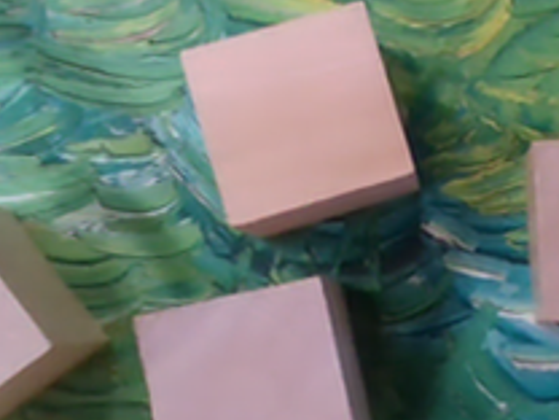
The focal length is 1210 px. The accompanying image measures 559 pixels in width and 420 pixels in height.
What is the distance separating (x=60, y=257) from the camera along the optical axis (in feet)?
1.469

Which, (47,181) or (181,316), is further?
(47,181)

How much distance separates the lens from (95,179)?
446 millimetres

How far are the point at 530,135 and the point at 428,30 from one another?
2.12 inches

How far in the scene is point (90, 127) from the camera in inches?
17.56

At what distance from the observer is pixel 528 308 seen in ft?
1.387

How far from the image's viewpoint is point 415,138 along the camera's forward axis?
0.435 m

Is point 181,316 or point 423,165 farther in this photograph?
point 423,165

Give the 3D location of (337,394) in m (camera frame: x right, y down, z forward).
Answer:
(0.017, 0.056, 0.372)

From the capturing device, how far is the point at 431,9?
0.439 metres

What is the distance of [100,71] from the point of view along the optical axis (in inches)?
17.80

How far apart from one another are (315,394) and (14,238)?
124 mm

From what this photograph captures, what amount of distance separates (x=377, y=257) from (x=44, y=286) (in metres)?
0.111

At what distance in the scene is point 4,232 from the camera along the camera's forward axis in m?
0.424

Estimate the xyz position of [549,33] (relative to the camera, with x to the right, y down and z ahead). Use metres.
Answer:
(0.097, -0.064, 0.432)

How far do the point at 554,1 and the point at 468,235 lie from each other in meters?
0.092

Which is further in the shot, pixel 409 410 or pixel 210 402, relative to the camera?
pixel 409 410

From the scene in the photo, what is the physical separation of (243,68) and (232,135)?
0.021 meters

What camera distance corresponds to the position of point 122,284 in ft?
1.454

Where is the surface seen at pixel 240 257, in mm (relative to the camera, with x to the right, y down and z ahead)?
(-13, 17, 438)

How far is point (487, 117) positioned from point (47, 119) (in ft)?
0.506
